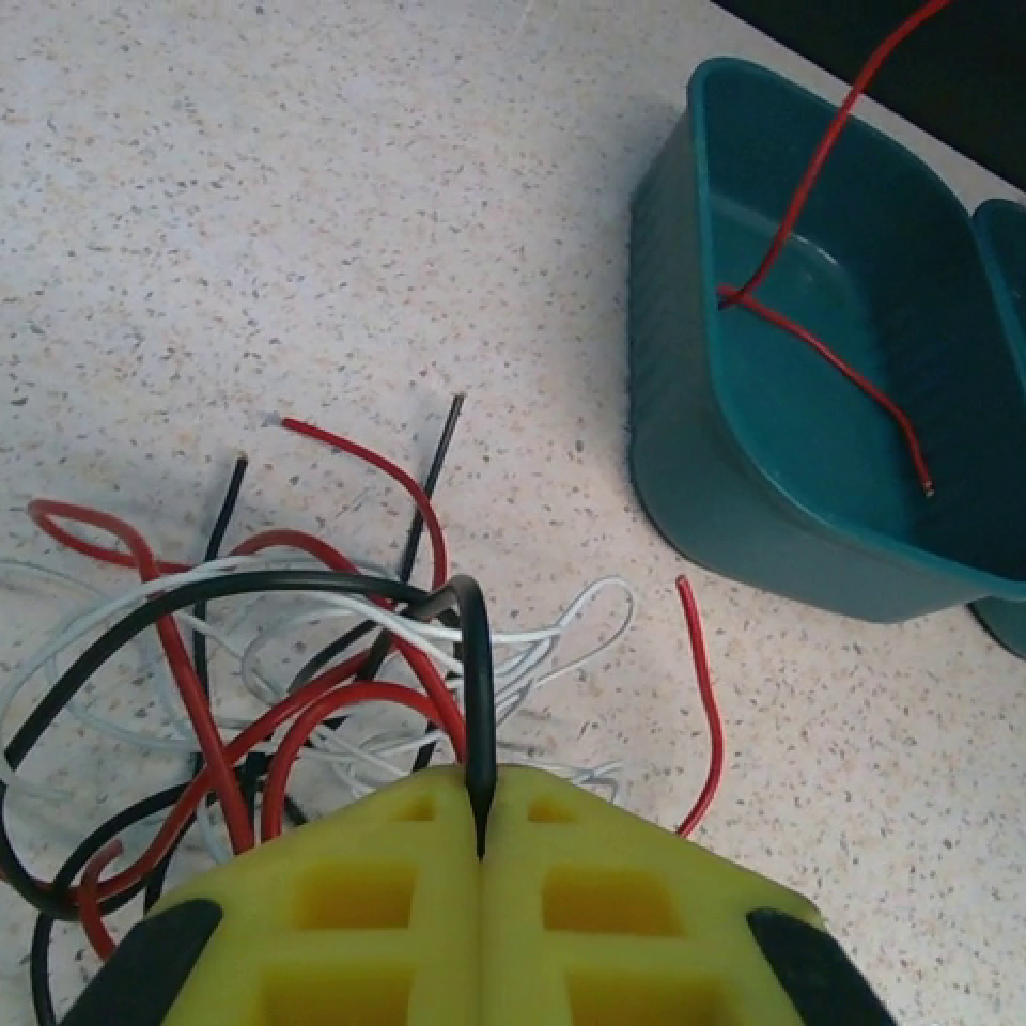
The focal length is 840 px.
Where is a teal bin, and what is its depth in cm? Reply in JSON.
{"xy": [772, 471], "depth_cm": 24.7}
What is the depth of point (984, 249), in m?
0.381
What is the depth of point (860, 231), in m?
0.422
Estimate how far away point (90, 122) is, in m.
0.287
